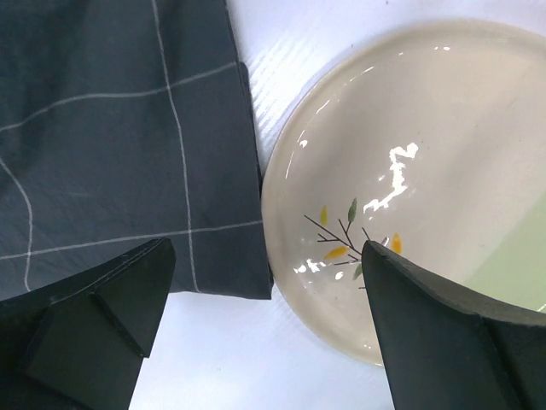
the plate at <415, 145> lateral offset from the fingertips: Right 8.5 centimeters
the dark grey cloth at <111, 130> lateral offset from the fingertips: Left 9.8 centimeters
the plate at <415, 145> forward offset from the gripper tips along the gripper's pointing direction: 7.0 centimeters
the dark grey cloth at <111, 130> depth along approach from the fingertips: 8.2 centimeters
